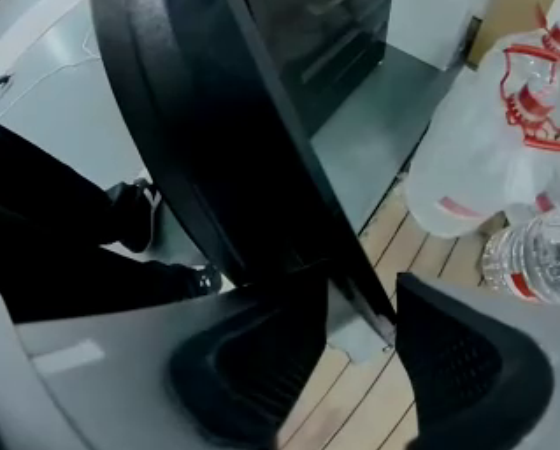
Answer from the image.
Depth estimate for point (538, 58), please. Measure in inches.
From the viewpoint of this photo, point (538, 58) is 9.1 in away.
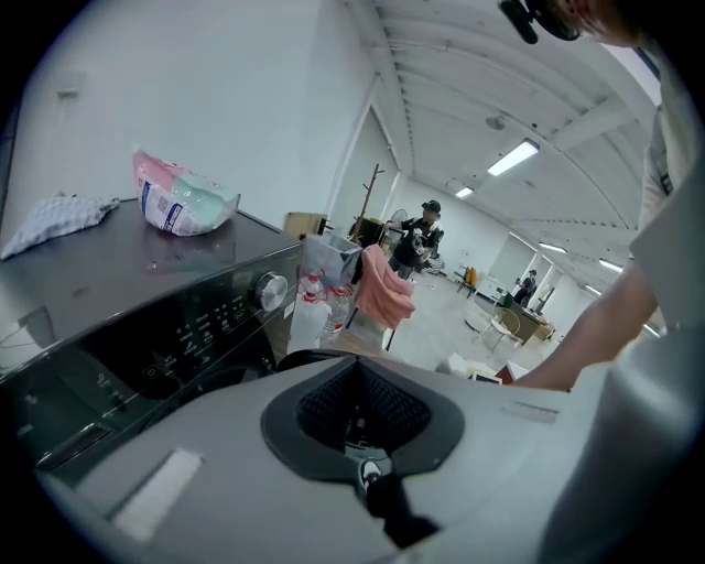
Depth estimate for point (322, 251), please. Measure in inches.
From the viewpoint of this photo, point (322, 251) is 55.1 in away.
